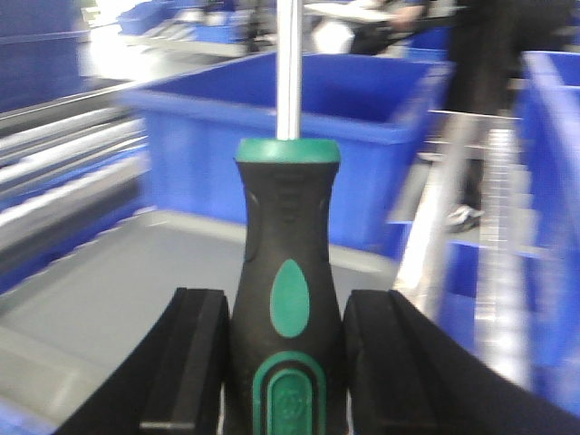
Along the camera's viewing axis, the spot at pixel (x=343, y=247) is 19.9 inches out.
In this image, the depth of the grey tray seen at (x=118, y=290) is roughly 17.9 inches.
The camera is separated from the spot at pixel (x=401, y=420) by 2.7 inches.
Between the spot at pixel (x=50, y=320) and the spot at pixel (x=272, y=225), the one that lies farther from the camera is the spot at pixel (x=50, y=320).
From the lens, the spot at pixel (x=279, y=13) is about 6.2 inches away.
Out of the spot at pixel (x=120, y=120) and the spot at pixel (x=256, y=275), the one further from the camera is the spot at pixel (x=120, y=120).
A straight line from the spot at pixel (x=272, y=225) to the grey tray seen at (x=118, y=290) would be 15.8 inches long.
